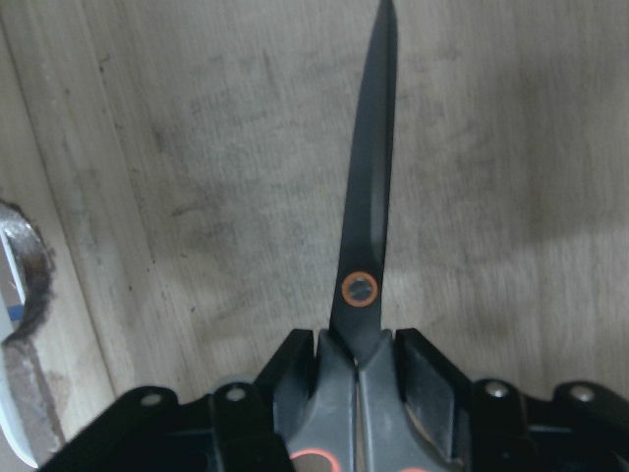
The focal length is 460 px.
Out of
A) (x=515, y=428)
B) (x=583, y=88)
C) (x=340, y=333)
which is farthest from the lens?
(x=583, y=88)

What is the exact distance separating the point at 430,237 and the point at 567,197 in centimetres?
5.5

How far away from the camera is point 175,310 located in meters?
0.197

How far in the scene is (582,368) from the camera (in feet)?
0.639

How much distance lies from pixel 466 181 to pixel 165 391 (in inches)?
5.23

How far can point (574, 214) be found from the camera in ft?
0.598

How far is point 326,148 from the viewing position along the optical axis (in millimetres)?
181

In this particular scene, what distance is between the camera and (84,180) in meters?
0.155

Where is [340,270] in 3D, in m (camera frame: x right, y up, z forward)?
(0.005, -0.011, 0.139)

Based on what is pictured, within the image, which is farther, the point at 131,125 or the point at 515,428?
the point at 131,125

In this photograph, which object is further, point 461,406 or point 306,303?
point 306,303

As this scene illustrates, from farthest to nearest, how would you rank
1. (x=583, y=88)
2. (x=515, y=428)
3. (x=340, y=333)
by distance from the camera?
(x=583, y=88), (x=340, y=333), (x=515, y=428)

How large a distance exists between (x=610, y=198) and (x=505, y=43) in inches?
2.89

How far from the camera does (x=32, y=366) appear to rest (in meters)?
0.131

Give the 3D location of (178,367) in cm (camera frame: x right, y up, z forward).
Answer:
(-6.2, -5.7, 19.8)

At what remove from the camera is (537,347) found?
19.3 cm

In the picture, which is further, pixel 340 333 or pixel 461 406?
pixel 340 333

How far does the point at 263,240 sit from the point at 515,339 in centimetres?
11.3

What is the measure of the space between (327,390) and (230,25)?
136 millimetres

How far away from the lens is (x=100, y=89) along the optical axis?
17.7 centimetres

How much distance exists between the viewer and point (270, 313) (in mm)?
195

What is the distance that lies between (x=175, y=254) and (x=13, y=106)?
7.8cm

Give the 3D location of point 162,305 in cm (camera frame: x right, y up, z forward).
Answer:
(-6.8, -3.0, 19.4)
